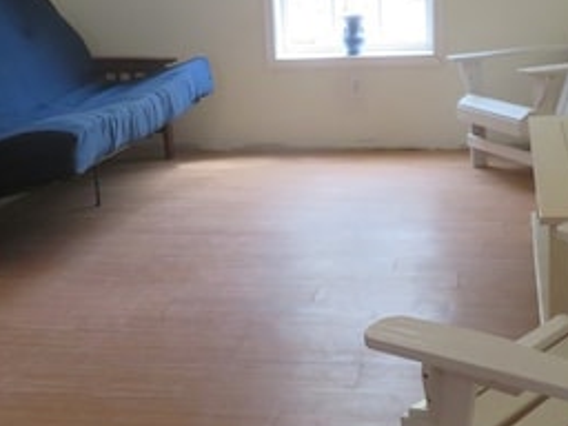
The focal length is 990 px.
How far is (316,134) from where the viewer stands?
195 inches

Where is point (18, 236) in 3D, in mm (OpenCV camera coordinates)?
(-990, 86, 3724)

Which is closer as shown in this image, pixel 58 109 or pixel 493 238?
pixel 493 238

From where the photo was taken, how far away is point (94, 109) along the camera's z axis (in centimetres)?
383

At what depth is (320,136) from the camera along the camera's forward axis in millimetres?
4954

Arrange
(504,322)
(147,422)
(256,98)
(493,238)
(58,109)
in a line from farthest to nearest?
(256,98)
(58,109)
(493,238)
(504,322)
(147,422)

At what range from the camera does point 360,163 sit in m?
4.63

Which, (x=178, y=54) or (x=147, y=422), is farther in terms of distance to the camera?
(x=178, y=54)

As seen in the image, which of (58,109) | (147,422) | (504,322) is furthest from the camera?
(58,109)

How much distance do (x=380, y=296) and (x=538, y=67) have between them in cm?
175

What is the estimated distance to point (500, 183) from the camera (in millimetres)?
4136

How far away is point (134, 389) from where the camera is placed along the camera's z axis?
7.85 feet

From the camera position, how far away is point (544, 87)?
13.1 ft

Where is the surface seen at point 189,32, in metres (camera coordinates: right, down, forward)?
(-0.47, -0.91, 4.97)

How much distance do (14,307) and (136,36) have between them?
2360 millimetres

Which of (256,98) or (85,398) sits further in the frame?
(256,98)

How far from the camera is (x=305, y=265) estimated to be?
3.23 metres

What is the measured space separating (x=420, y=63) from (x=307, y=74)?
0.56m

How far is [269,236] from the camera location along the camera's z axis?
356 centimetres

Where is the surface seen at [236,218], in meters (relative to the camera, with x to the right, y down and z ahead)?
(-0.18, 0.02, 3.81)

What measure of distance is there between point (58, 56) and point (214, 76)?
0.82 metres

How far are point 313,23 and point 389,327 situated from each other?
379cm

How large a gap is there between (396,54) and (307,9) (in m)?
0.53
